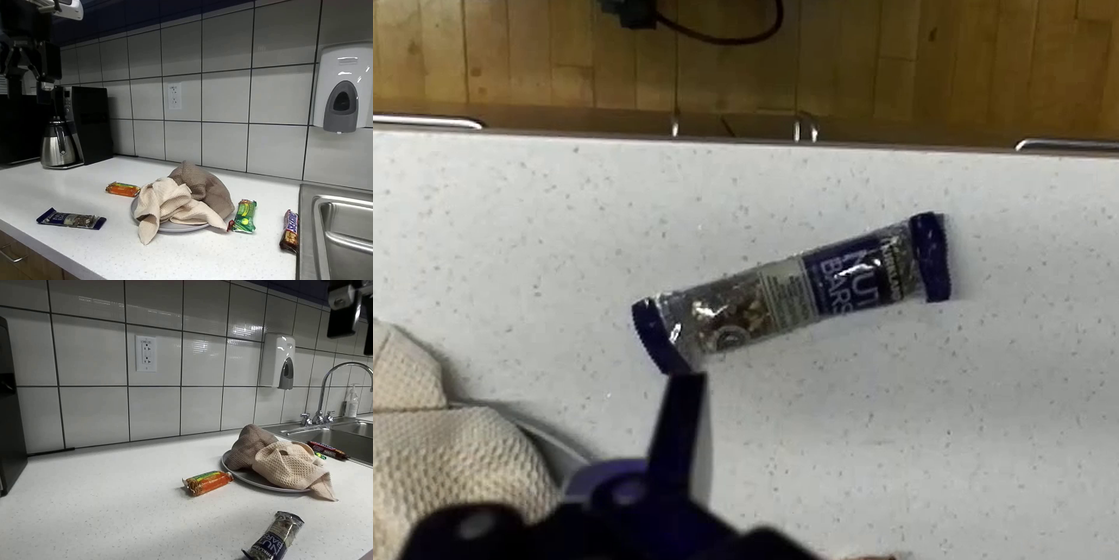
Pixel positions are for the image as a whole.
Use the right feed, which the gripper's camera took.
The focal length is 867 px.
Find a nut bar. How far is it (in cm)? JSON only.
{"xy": [792, 292], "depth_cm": 43.3}
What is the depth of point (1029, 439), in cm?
49.1
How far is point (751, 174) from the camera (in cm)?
43.3
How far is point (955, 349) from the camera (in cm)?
47.1
